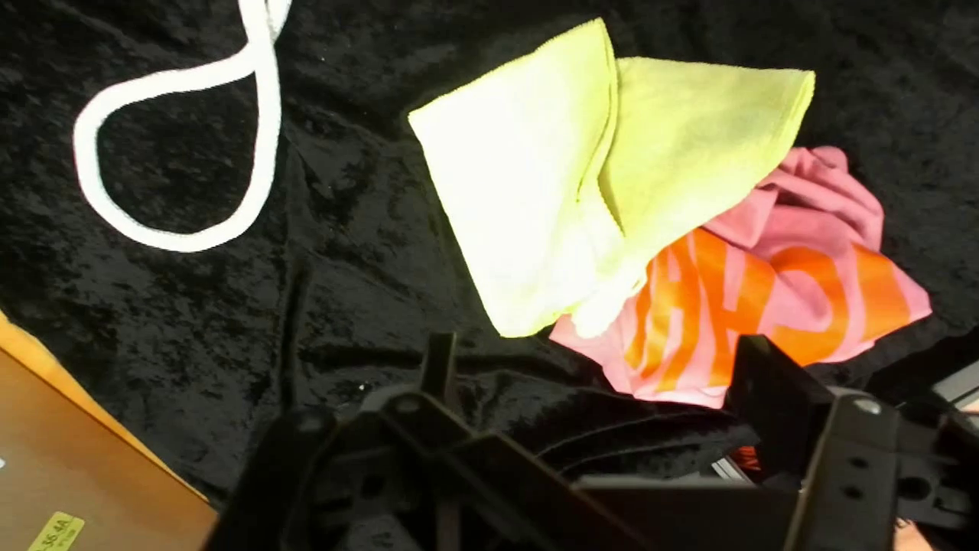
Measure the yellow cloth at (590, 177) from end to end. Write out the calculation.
Physical size ≈ 21.1 cm
Edges: (461, 245), (799, 70)
Apparent size = sqrt((799 - 461)^2 + (245 - 70)^2) = 381 px
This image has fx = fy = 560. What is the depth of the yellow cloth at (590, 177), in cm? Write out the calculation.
Distance from the camera = focal length * physical size / apparent size = 560 * 21.1 / 381 = 31.0 cm
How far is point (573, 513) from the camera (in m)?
0.078
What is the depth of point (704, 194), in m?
0.265
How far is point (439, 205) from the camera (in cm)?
38.5
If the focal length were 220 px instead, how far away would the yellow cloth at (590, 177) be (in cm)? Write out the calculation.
Distance from the camera = focal length * physical size / apparent size = 220 * 21.1 / 381 = 12.2 cm
